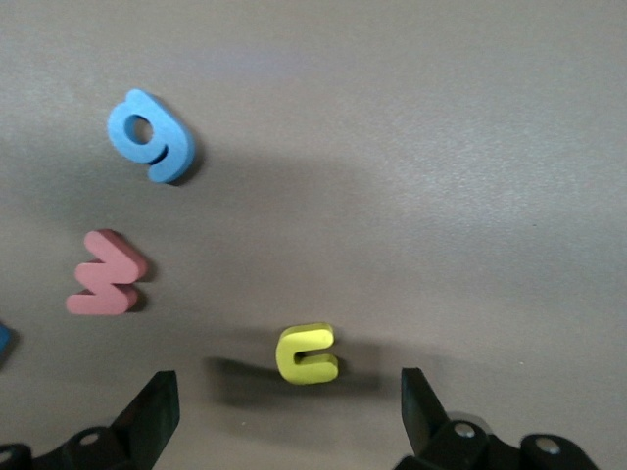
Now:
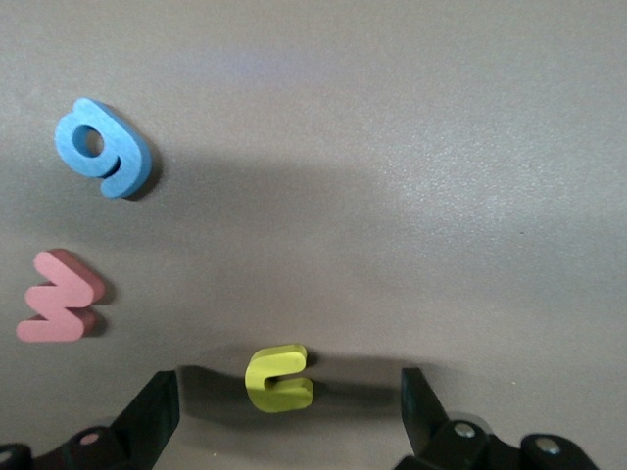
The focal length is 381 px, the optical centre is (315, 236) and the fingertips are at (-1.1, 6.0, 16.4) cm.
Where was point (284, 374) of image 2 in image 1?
[312, 349]
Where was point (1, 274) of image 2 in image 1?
[51, 251]
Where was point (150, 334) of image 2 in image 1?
[187, 310]
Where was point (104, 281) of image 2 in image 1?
[147, 260]
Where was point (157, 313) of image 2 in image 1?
[194, 291]
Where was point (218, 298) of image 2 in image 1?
[251, 278]
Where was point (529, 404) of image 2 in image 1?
[530, 395]
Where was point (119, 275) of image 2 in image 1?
[160, 255]
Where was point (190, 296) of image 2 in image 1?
[225, 276]
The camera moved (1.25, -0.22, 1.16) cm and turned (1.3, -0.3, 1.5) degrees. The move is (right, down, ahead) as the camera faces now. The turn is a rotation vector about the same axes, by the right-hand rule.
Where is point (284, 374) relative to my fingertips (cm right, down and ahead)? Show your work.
Same point in image 1: (312, 349)
Lens distortion: small
With the camera's turn undone = (312, 349) rotated by (-1.3, 0.3, -1.5) degrees = (317, 358)
Disparity in x = 317 − 284 = 33 px
Pixels from centre = 317 − 315 = 2 px
Depth = (focal length × move right − pixels from centre × move ahead) ÷ disparity = (381 × 1.25 − 2 × 1.16) ÷ 33 = (476.25 − 2.32) ÷ 33 = 473.93 ÷ 33 = 14.4 cm
Right of the camera = (x − centre x) × depth ÷ focal length = (284 − 315) × 14.4 ÷ 381 = -1.2 cm
Down from the camera = (y − centre y) × depth ÷ focal length = (374 − 236) × 14.4 ÷ 381 = 5.2 cm
From the fingertips = (right, down, depth) − fingertips = (-1.2, 5.2, 14.4) − (-1.1, 6.0, 16.4) = (-0.1, -0.8, -2.0) cm
Would the fingertips close on that exact spot? yes
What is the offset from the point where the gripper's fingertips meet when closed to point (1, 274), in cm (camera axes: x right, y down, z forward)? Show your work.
Same point in image 1: (51, 251)
Lens distortion: small
With the camera's turn undone = (51, 251) rotated by (-1.3, 0.3, -1.5) degrees = (54, 266)
Disparity in x = 54 − 1 = 53 px
Pixels from centre = 54 − 315 = -261 px
Depth = (focal length × move right − pixels from centre × move ahead) ÷ disparity = (381 × 1.25 − (-261) × 1.16) ÷ 53 = (476.25 − (-302.76)) ÷ 53 = 779.01 ÷ 53 = 14.7 cm
Right of the camera ≈ -12.3 cm
Down from the camera ≈ 1.5 cm
From the fingertips = (right, down, depth) − fingertips = (-12.3, 1.5, 14.7) − (-1.1, 6.0, 16.4) = (-11.2, -4.5, -1.7) cm
Would the fingertips close on that exact spot? no
